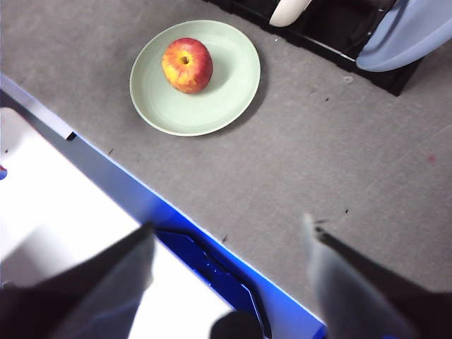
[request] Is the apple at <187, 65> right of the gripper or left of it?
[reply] Left.
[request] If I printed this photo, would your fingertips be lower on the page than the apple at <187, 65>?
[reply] Yes.
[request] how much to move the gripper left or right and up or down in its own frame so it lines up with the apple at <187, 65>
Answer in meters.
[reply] Left 0.060 meters, up 0.046 meters.
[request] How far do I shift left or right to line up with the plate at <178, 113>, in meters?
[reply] Left 0.080 meters.
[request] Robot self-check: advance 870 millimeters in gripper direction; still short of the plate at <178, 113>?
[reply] No.
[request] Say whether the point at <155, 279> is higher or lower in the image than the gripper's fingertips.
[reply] Lower.
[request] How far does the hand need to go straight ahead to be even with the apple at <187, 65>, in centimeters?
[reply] 34.5 centimeters.
